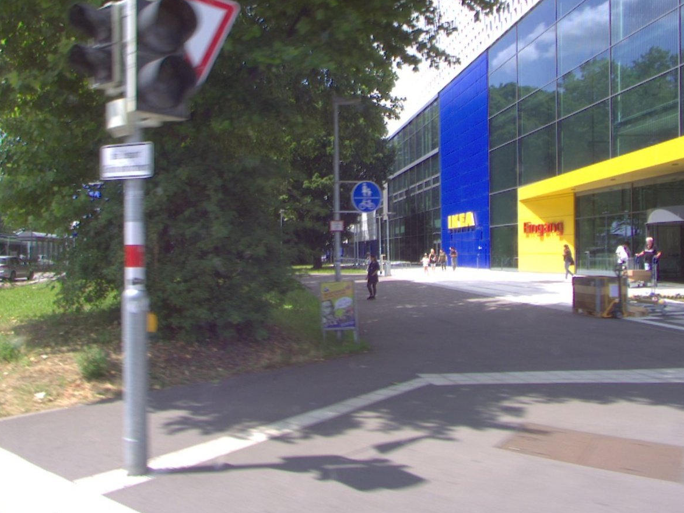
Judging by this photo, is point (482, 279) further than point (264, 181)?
Yes

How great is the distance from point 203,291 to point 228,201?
1519 millimetres

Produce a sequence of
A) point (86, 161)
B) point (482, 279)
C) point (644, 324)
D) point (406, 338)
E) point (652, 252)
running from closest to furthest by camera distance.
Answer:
point (86, 161) → point (406, 338) → point (644, 324) → point (652, 252) → point (482, 279)

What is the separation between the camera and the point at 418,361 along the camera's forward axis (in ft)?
30.3

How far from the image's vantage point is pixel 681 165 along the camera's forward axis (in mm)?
21995

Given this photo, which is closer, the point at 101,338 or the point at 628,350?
the point at 101,338

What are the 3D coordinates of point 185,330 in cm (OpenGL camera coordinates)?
(-245, -111, -883)

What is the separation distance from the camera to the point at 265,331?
9.62m

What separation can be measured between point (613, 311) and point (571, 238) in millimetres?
19400

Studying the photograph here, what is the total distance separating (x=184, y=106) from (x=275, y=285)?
216 inches

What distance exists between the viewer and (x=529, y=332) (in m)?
12.4

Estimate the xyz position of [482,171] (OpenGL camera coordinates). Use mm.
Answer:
(10182, 5930, -42446)

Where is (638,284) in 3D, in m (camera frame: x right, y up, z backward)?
(10.66, -0.97, -21.43)

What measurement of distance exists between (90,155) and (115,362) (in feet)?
12.0

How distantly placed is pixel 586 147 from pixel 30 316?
52.5m

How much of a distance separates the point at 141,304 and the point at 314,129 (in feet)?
13.6

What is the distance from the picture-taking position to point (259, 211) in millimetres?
10547

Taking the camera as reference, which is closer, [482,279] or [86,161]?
[86,161]

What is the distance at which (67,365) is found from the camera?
273 inches

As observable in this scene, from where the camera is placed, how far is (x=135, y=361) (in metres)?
7.41

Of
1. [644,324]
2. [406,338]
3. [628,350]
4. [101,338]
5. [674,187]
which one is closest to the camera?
[101,338]

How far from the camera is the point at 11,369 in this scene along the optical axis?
264 inches

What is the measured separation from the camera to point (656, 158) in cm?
2207
